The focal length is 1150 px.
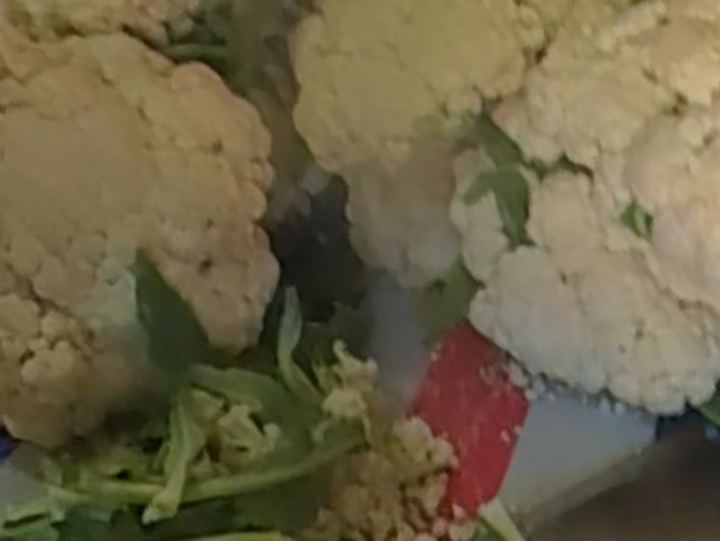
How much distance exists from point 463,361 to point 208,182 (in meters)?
0.166

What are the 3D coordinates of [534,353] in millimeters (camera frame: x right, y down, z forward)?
(86, 41, 559)

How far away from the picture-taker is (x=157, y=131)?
55.1 centimetres

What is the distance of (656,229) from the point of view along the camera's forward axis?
501mm

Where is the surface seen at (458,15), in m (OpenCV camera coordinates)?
(0.048, -0.122, 0.557)

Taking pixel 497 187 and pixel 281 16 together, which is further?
pixel 281 16

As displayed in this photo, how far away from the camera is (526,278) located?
1.822 feet

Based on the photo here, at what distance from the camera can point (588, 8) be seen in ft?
1.774

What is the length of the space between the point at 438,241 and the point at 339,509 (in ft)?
0.592

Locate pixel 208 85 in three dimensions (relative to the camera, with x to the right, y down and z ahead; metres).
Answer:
(-0.072, -0.089, 0.582)

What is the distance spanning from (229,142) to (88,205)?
0.237ft

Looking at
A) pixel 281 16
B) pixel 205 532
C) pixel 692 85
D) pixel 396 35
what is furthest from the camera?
pixel 281 16

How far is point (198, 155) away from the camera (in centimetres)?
55.5

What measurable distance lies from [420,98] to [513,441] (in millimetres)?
174

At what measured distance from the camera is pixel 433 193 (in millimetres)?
620

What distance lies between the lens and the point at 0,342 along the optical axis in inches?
20.71

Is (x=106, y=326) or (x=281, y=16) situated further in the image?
(x=281, y=16)

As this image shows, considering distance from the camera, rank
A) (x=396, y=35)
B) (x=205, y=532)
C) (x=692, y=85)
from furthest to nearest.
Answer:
(x=396, y=35) → (x=692, y=85) → (x=205, y=532)

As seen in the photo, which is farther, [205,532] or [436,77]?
[436,77]

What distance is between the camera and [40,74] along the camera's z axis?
0.568 meters

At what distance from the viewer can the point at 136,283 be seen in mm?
514

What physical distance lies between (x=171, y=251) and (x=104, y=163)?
49 mm

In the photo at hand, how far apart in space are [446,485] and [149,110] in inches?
8.71
